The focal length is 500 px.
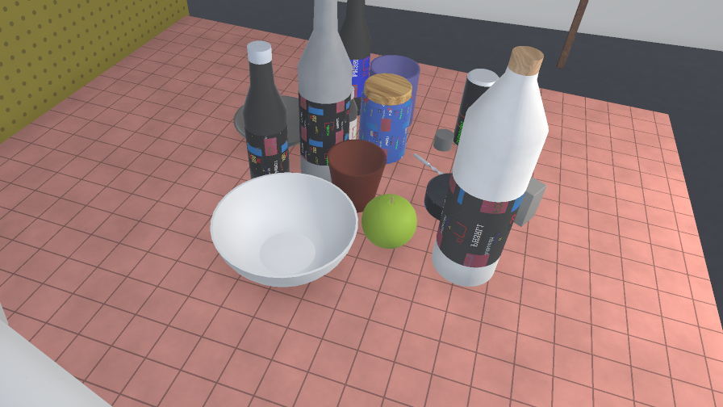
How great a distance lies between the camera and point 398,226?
0.65m

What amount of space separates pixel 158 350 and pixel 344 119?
1.273 ft

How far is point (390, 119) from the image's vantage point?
2.517 feet

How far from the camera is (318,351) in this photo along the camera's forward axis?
58.0 centimetres

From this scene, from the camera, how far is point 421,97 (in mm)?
998

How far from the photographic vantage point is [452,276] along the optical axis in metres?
0.66

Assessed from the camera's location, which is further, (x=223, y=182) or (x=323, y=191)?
(x=223, y=182)

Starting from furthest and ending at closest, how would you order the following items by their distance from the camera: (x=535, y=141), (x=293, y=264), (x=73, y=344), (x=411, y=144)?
(x=411, y=144) > (x=293, y=264) > (x=73, y=344) > (x=535, y=141)

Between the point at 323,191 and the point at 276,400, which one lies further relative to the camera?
the point at 323,191

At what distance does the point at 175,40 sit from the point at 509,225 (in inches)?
34.34

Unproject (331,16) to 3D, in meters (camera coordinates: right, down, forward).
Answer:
(-0.038, -0.235, 0.627)

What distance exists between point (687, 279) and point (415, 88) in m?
0.50

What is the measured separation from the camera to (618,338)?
0.62 m

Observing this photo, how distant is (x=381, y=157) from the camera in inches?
28.75

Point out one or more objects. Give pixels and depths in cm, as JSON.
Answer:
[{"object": "jar", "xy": [386, 113], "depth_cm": 76.0}, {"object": "bottle", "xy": [265, 115], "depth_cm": 66.5}, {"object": "cup", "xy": [357, 164], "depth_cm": 76.5}]

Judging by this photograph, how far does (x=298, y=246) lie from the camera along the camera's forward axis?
0.69m

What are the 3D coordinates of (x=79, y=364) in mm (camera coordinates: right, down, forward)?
(-312, 178, 551)

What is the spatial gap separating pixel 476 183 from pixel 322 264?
9.27 inches
